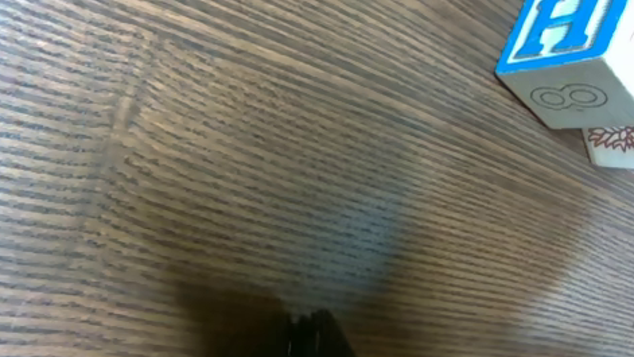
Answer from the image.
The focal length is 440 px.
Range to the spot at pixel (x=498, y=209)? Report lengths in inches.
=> roughly 5.2 inches
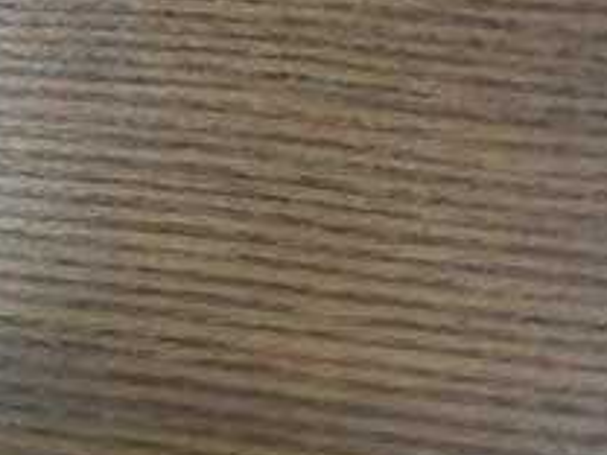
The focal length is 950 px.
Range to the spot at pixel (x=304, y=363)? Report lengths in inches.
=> roughly 4.0 inches
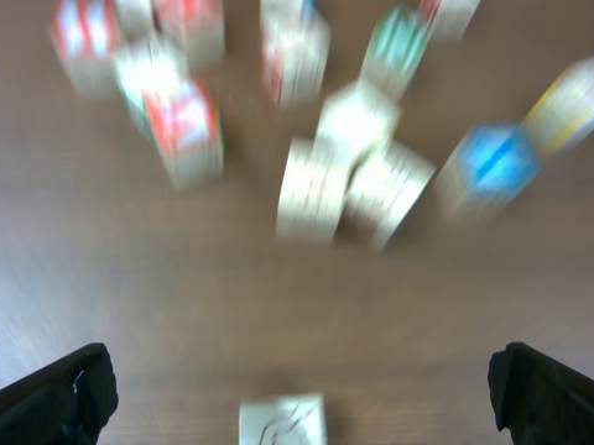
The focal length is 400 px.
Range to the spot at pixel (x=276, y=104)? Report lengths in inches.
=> roughly 9.6 inches
